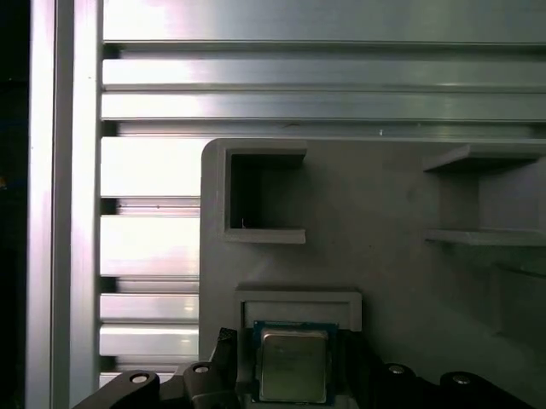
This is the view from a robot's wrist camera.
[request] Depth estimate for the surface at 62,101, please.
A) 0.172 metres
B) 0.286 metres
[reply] A) 0.172 metres
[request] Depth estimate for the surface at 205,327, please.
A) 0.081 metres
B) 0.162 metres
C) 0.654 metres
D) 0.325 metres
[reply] B) 0.162 metres
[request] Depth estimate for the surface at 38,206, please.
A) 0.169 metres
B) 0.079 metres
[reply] A) 0.169 metres
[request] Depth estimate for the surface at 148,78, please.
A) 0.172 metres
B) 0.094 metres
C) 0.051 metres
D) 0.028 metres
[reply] A) 0.172 metres
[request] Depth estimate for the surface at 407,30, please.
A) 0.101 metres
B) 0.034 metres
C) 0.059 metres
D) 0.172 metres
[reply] D) 0.172 metres
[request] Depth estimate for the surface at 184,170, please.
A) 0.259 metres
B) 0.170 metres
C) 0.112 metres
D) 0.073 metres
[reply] B) 0.170 metres
